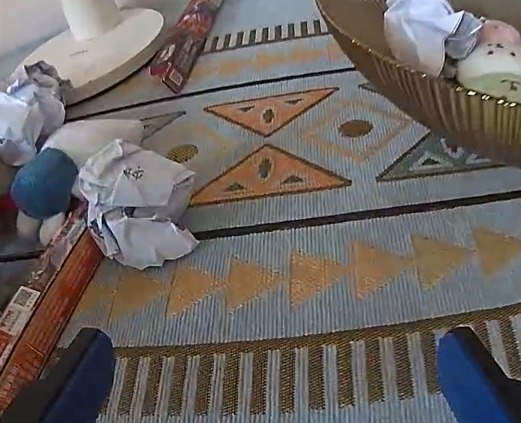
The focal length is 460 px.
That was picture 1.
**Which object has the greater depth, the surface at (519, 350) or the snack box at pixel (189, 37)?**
snack box at pixel (189, 37)

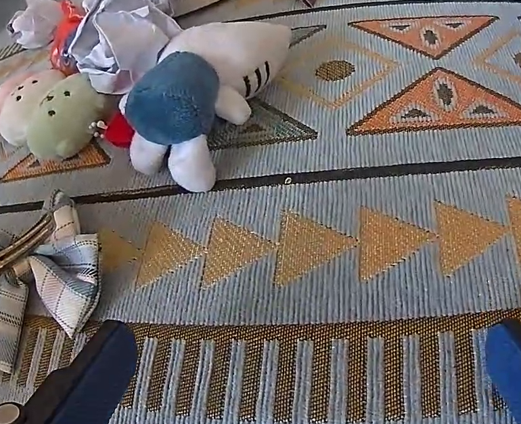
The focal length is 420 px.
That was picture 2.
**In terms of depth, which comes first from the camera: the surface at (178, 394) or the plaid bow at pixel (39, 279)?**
surface at (178, 394)

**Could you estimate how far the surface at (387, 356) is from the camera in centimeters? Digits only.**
11.2

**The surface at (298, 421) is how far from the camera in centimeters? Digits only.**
10.8

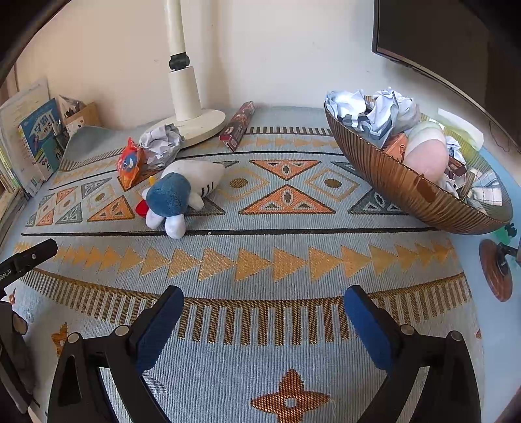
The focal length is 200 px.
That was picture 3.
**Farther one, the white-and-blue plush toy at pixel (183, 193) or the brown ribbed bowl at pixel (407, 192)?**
white-and-blue plush toy

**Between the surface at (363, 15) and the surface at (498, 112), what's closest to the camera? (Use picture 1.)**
surface at (498, 112)

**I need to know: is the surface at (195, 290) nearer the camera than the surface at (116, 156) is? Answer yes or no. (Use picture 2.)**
Yes

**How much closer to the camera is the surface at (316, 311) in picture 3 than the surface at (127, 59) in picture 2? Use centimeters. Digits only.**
4.5

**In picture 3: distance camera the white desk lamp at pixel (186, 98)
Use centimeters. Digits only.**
27.0

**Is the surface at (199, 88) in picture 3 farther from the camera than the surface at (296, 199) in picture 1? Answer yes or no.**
Yes

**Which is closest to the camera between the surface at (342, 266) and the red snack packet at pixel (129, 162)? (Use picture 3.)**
surface at (342, 266)

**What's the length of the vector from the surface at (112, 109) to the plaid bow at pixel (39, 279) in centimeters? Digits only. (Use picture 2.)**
9.2

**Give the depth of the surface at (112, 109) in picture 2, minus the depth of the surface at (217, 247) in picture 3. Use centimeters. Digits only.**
4.2

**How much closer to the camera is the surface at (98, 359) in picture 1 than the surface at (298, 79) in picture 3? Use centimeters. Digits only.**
20.2

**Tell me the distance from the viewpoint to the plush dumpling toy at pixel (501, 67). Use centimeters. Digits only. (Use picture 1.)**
21.4

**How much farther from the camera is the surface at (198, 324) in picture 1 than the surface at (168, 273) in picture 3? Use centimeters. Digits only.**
4.4

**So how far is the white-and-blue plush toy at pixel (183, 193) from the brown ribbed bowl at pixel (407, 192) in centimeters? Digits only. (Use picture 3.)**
16.9

